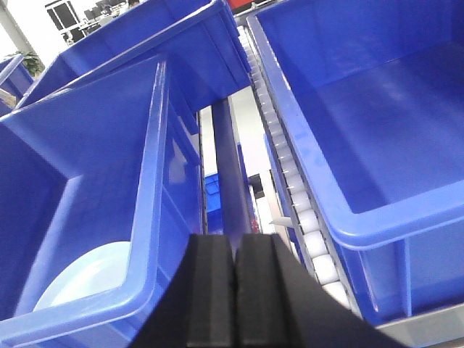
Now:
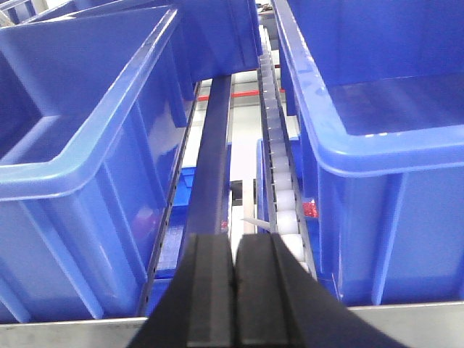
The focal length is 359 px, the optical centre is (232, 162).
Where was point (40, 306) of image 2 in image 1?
out of view
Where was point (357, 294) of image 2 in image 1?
[390, 308]
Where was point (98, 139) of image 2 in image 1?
[149, 251]
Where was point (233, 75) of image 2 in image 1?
[228, 96]
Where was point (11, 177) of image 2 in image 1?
[95, 309]
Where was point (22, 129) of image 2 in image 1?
[53, 196]
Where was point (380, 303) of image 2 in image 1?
[412, 314]
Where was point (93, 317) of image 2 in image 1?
out of view
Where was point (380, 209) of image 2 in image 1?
[394, 256]
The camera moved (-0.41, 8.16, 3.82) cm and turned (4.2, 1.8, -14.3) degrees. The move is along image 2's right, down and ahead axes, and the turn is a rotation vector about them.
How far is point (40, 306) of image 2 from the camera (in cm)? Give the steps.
Match in image 1: out of view, so can't triangulate
Depth ≈ 27.3 cm
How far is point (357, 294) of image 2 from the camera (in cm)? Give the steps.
Match in image 1: (390, 308)
Lens distortion: small
Corrected for the turn = (390, 308) rotated by (-4.2, -1.8, 14.3) degrees = (337, 372)
Parallax in y = 372 - 294 = 78 px
Pixels from centre = 372 - 162 = 210 px
Depth = (focal length · move down - pixels from centre · move ahead) / parallax = (359 · 8.16 - 210 · 3.82) / 78 = (2929.44 - 802.2) / 78 = 2127.24 / 78 = 27.3 cm
